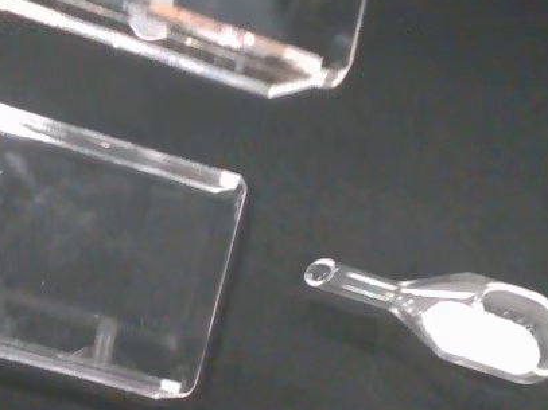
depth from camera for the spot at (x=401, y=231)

About 13.8 inches.

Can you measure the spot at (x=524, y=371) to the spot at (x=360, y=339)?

About 2.6 inches.

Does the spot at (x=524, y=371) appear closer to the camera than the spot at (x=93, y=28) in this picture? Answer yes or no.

No.

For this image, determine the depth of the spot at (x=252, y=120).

About 14.1 inches.

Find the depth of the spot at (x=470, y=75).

About 15.7 inches.

